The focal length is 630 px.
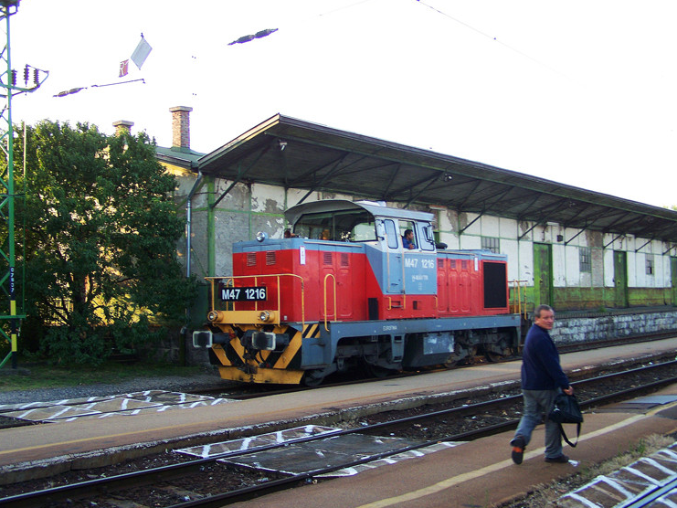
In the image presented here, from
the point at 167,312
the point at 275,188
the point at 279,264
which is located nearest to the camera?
the point at 279,264

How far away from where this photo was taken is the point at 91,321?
1424 cm

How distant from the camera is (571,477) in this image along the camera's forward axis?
5.85 meters

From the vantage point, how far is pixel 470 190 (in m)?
21.7

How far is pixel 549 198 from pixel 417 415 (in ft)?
55.7

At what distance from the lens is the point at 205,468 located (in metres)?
6.54

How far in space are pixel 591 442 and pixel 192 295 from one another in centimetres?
1013

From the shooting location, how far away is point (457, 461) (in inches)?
251

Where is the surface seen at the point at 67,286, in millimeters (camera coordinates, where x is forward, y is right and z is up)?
(15327, -6599, -788)

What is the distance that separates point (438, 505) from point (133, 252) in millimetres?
11159

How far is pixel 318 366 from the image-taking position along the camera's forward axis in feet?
38.5

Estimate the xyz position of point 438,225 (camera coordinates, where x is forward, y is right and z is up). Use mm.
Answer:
(22306, 3553, 1018)

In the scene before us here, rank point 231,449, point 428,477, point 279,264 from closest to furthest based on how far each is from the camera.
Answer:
point 428,477 < point 231,449 < point 279,264

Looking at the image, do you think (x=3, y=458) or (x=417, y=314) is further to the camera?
(x=417, y=314)

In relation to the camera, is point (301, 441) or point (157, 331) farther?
point (157, 331)

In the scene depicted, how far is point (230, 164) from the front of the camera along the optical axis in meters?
15.6

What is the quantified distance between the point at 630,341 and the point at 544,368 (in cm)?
1939

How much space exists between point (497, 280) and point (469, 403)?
21.3ft

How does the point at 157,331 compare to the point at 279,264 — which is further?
the point at 157,331

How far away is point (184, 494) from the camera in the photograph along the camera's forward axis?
578 centimetres

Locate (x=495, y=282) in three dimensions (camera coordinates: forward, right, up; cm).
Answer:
(1656, 413, -76)

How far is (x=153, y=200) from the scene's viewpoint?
569 inches

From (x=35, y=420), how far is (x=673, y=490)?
315 inches
